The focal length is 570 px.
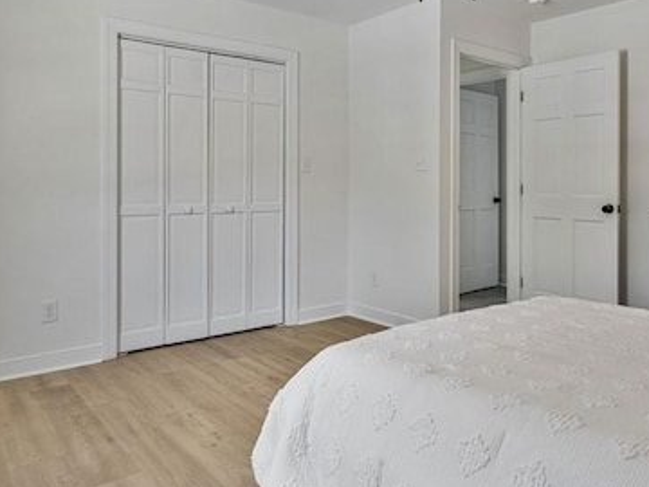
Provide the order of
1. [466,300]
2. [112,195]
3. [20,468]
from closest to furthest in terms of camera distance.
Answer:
1. [20,468]
2. [112,195]
3. [466,300]

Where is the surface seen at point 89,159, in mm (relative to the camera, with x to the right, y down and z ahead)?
(-1440, -532, 3687)

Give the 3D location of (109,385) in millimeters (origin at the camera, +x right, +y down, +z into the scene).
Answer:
(-1170, 770, 3373)

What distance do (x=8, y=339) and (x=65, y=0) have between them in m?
2.02

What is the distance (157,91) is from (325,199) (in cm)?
154

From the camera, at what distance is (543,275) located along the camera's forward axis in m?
4.34

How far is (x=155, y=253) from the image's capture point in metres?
4.01

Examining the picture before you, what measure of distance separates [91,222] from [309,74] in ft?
6.49

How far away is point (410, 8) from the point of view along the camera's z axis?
4.06m

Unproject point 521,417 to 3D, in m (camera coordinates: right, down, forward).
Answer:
(0.46, 0.40, 1.30)

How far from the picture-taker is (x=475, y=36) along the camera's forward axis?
13.2ft

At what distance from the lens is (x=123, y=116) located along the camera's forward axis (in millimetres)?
3803

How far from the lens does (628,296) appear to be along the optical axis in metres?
3.94

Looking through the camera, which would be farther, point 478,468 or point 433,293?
point 433,293

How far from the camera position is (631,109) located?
3.84 meters

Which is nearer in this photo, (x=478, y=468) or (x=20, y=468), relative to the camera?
(x=478, y=468)

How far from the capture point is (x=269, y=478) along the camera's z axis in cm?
193

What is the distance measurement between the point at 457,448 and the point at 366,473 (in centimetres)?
32

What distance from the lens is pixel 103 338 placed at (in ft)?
12.5

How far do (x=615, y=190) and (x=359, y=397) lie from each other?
3.01 metres

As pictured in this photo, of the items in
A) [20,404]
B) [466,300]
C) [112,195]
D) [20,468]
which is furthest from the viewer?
[466,300]

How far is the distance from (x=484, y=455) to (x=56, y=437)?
2099 mm

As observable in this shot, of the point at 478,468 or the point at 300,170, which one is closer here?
the point at 478,468
